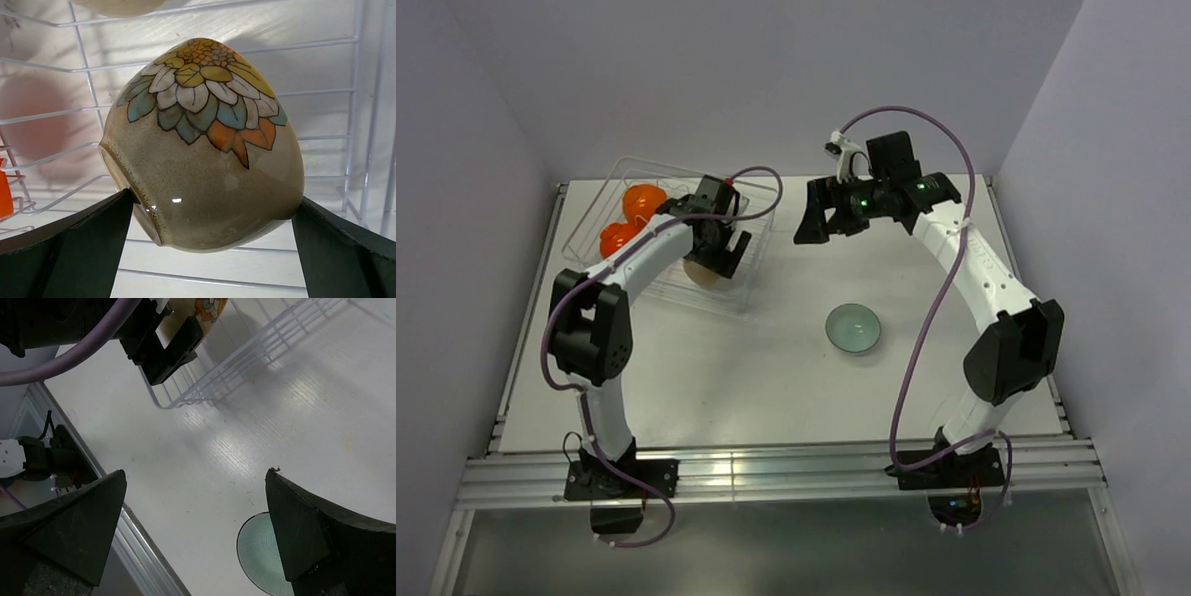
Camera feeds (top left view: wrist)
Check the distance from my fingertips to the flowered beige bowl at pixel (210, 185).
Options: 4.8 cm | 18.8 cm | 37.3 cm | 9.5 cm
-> 4.8 cm
